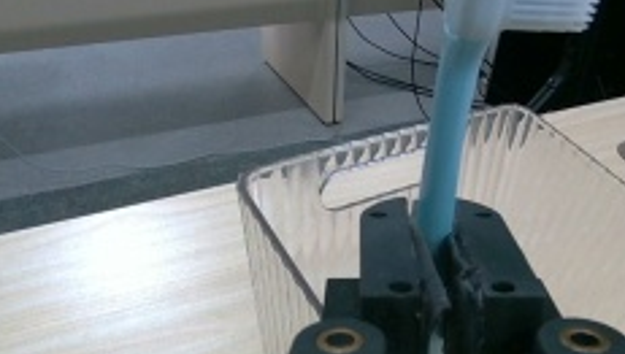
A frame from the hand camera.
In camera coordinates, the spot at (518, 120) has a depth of 20 cm.
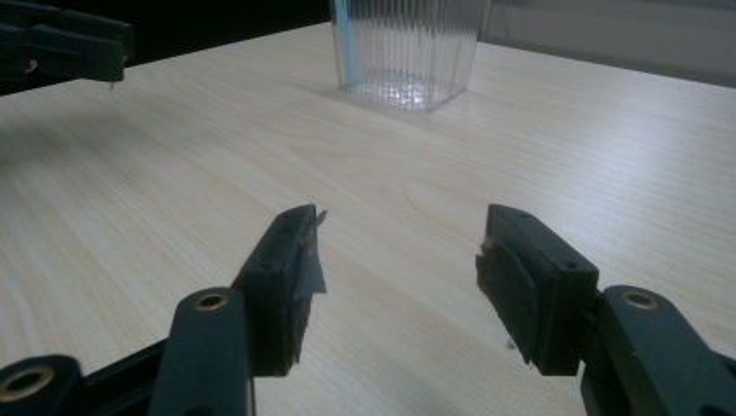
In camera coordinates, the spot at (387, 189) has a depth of 23 cm.
